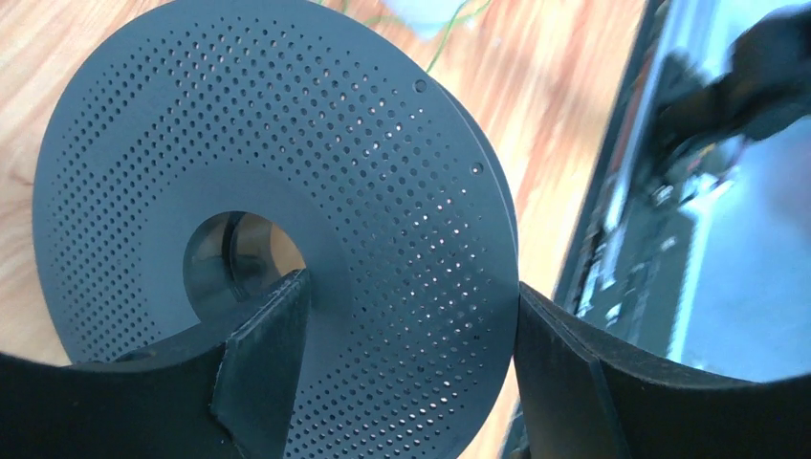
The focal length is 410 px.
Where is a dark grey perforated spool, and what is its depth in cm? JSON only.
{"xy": [243, 107], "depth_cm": 13.3}
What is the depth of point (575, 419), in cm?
8.6
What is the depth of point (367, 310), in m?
0.136
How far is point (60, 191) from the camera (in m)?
0.154
